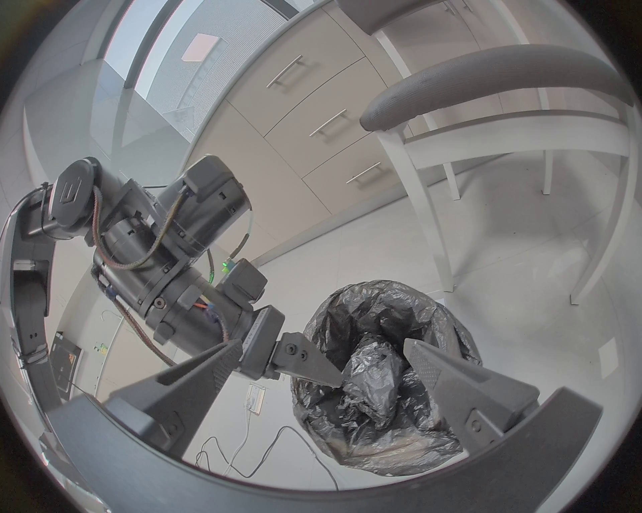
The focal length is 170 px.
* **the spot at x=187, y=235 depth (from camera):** 10.3 cm
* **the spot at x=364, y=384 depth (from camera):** 18.6 cm
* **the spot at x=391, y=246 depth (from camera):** 61.1 cm
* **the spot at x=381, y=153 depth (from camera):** 55.5 cm
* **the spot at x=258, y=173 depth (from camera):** 67.9 cm
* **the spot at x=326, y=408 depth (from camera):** 19.2 cm
